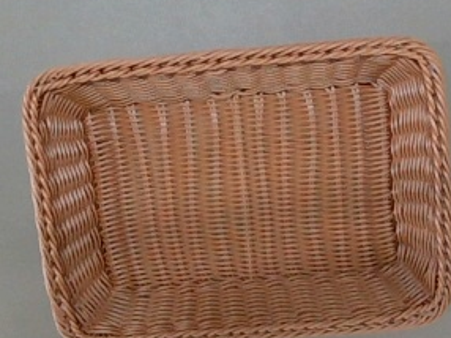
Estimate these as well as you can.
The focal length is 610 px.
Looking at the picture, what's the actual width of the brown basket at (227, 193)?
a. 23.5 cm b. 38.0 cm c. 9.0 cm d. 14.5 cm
a.
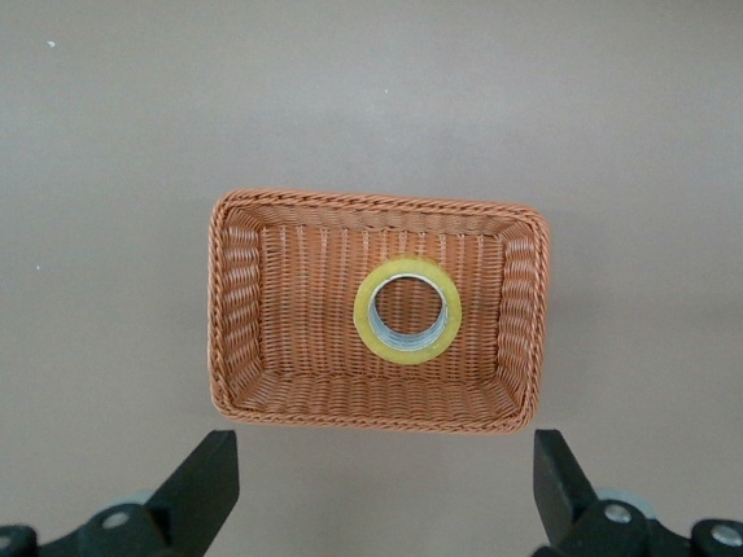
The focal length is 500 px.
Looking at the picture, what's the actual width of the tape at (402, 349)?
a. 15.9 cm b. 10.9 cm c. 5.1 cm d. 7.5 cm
b.
